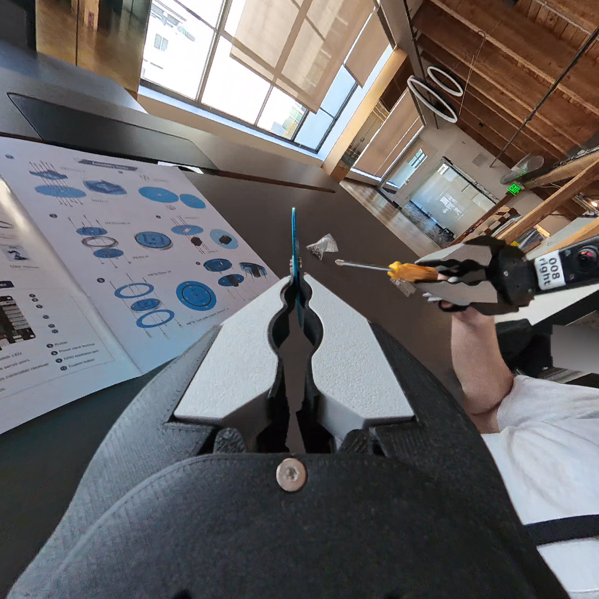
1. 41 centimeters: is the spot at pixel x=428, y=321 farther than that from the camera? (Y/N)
Y
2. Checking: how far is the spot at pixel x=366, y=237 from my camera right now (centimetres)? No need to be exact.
75 centimeters
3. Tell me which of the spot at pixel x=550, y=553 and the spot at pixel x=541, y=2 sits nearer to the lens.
The spot at pixel x=550, y=553
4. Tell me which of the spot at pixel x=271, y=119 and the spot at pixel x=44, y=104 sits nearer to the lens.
The spot at pixel x=44, y=104
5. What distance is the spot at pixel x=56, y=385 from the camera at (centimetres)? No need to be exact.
14 centimeters
